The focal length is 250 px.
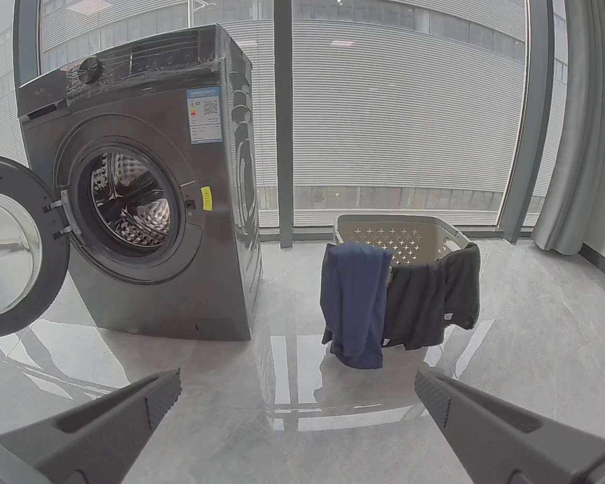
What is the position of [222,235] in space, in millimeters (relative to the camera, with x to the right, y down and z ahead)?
(-187, -15, 577)

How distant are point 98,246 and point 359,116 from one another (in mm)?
1235

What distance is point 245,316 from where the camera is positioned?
70.3 centimetres

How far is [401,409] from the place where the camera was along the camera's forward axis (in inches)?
22.00

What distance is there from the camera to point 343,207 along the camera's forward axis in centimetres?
142.1

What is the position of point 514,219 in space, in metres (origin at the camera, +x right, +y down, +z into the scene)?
(1.375, -0.148, 1.358)

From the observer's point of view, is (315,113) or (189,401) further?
(315,113)

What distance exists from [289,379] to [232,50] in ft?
2.752

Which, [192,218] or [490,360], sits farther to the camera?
[490,360]

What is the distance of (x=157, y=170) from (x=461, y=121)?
1.505 meters

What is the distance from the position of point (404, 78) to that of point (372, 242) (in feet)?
3.017

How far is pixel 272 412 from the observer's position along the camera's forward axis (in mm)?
560

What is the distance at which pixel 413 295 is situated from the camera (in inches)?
23.69

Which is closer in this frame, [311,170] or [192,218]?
[192,218]

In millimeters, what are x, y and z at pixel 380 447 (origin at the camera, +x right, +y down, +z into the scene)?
(185, 476, 476)

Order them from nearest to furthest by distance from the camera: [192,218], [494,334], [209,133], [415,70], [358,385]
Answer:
[209,133] → [192,218] → [358,385] → [494,334] → [415,70]

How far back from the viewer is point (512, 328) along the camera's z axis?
0.778 metres

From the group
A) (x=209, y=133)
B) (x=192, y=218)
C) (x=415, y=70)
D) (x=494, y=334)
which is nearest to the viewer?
(x=209, y=133)

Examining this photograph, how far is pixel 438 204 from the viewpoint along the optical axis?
4.732 ft

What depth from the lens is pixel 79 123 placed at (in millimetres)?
425

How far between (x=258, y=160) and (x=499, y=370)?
1316 millimetres

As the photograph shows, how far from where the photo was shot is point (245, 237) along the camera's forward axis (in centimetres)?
68.3

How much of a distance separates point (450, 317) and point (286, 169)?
88.2 cm
